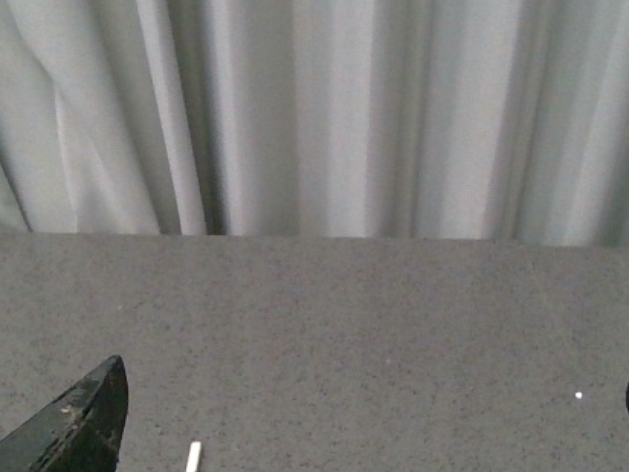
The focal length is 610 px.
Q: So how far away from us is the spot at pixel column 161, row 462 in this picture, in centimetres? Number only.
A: 42.7
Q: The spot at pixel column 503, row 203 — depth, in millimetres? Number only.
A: 697
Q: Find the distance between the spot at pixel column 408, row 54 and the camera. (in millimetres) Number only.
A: 621
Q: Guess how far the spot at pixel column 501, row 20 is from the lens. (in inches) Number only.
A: 22.5
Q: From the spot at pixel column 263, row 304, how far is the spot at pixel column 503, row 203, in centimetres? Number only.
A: 30.6
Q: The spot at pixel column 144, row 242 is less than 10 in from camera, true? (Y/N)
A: N
